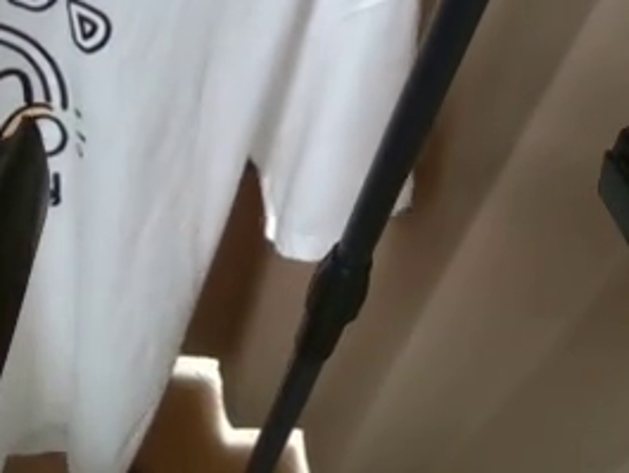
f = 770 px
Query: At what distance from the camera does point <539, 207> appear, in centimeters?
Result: Looks like 66.8 centimeters.
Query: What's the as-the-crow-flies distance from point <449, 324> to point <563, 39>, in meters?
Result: Straight line: 0.375 meters.
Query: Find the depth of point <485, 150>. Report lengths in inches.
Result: I'd estimate 26.3 inches.
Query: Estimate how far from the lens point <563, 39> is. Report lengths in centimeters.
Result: Close to 55.4 centimeters.
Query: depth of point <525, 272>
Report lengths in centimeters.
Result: 72.1 centimeters.
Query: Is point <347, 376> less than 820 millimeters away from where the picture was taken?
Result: no
